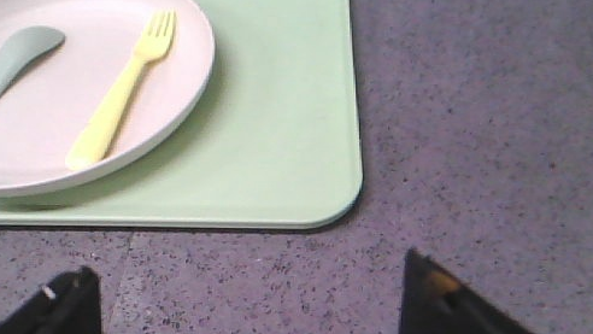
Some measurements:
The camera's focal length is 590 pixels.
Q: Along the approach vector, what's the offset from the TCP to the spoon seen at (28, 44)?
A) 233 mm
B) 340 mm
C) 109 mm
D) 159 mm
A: B) 340 mm
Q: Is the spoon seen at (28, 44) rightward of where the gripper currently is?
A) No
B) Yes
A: A) No
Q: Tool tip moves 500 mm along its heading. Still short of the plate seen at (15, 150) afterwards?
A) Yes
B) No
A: B) No
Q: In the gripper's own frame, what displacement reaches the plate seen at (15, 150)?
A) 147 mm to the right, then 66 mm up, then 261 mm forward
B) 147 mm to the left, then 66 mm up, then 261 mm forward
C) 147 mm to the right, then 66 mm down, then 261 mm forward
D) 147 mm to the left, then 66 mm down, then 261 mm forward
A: D) 147 mm to the left, then 66 mm down, then 261 mm forward
